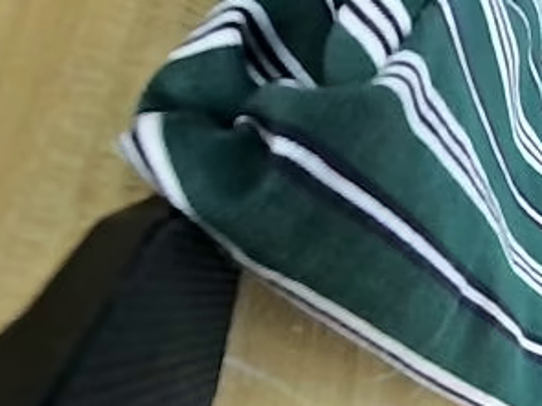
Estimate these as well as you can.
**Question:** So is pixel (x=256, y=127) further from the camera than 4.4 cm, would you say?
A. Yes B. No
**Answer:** A. Yes

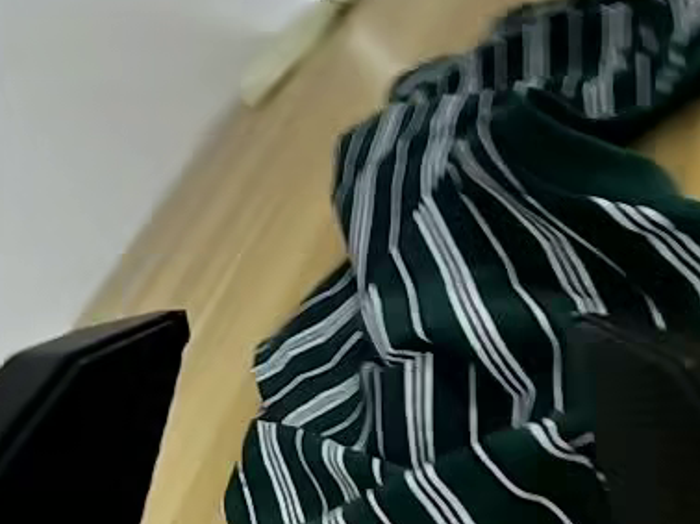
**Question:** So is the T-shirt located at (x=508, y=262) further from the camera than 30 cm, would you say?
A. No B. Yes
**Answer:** A. No

